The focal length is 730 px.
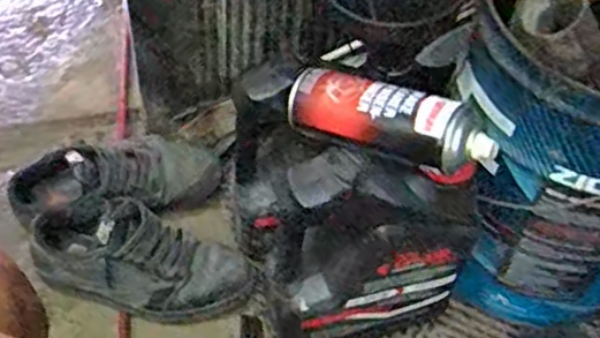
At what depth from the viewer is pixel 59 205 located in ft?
2.984

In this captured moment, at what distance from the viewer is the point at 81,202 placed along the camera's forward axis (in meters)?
0.866

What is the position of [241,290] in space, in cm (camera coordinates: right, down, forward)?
(-7.0, 14.3, 86.0)

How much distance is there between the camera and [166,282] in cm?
84.5

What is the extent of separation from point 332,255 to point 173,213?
0.251m

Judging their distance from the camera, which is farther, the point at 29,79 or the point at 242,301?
the point at 29,79

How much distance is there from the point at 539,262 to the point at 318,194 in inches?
11.16

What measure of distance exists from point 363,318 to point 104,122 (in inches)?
20.48

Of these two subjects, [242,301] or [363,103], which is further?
[242,301]

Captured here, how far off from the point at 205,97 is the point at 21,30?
409 millimetres

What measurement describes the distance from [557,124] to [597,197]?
0.082m

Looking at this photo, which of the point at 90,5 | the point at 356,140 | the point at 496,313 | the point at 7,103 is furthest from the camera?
the point at 90,5

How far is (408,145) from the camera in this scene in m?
0.633

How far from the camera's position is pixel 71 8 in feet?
4.079

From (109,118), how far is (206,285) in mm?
365

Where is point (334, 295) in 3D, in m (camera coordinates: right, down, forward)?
(0.036, 0.132, 0.759)

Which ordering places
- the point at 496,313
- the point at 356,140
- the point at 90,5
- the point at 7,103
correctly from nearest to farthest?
the point at 356,140 < the point at 496,313 < the point at 7,103 < the point at 90,5

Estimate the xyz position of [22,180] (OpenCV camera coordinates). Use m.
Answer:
(-0.350, 0.014, 0.907)

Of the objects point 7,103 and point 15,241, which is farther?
point 7,103

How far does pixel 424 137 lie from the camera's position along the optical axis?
0.624m

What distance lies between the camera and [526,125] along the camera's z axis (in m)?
0.673

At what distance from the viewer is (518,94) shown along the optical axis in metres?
0.666

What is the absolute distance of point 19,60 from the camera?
1163 mm
